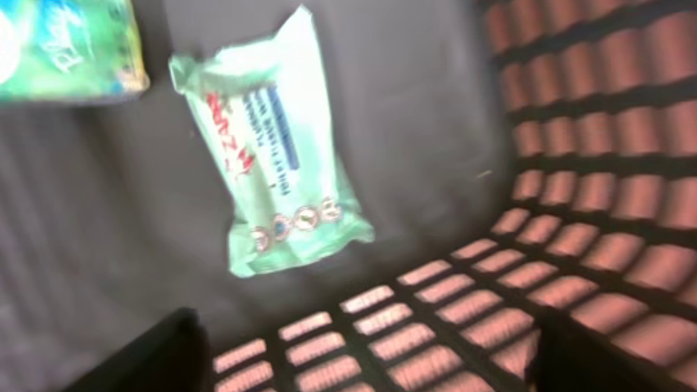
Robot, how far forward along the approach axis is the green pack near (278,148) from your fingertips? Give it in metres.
Around 0.159 metres forward.

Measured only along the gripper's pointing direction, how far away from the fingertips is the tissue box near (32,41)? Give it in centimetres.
The tissue box near (32,41): 12.1 centimetres.

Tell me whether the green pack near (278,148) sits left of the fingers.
yep

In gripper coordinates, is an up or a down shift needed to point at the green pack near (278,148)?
You'd move down.

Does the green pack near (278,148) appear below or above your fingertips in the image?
The green pack near (278,148) appears above the fingertips in the image.

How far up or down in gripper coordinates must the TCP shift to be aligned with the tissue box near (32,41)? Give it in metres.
Go 0.040 metres up.

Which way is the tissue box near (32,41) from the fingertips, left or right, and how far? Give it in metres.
Around 0.131 metres left.

